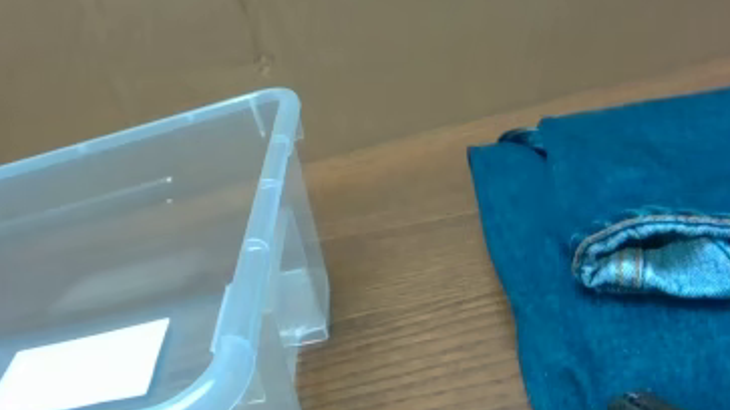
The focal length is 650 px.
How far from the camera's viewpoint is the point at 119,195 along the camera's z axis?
0.438 meters

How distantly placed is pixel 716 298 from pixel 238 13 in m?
0.448

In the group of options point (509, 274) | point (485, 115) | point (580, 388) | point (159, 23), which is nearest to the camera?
point (580, 388)

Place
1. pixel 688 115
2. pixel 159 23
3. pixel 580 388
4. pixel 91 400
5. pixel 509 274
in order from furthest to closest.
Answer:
1. pixel 159 23
2. pixel 688 115
3. pixel 91 400
4. pixel 509 274
5. pixel 580 388

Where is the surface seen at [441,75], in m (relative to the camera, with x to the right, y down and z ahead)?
(0.069, -0.121, 0.616)

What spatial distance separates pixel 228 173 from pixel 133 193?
6.9 centimetres

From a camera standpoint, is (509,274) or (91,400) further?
(91,400)

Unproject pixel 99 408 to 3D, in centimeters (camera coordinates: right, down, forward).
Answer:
(-16.2, 12.4, 38.5)

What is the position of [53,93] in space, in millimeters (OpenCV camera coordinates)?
(-308, -110, 611)

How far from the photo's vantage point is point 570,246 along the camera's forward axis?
1.074 ft

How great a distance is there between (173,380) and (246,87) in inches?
12.39

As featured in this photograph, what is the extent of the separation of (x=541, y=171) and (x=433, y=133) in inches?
9.11

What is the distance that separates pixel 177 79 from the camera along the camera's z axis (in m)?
0.610

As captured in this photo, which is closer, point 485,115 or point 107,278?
point 107,278

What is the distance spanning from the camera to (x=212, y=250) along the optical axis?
45.7 centimetres

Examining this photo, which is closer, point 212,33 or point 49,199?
point 49,199

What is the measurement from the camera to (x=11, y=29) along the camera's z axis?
1.904 ft

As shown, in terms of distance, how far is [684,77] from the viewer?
1.962ft

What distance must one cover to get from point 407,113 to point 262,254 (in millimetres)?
409

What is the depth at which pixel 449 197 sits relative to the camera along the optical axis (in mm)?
514

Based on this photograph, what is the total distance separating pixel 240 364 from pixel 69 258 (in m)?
0.320

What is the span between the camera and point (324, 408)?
1.161 feet

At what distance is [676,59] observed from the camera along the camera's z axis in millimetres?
615
